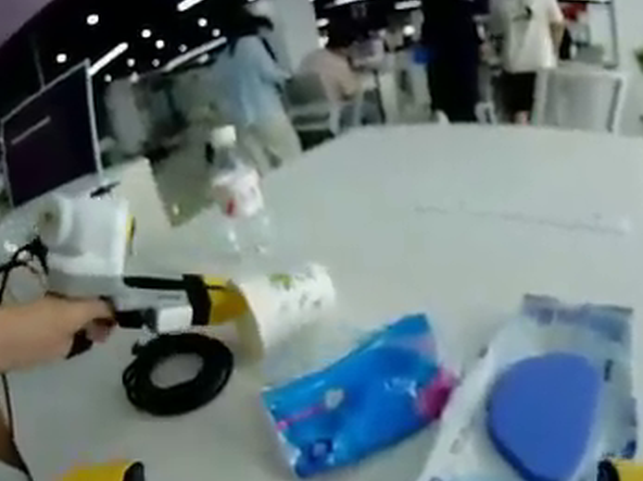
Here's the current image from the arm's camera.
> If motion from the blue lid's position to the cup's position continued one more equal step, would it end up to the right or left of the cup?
Left
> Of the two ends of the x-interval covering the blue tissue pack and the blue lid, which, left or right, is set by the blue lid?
Right
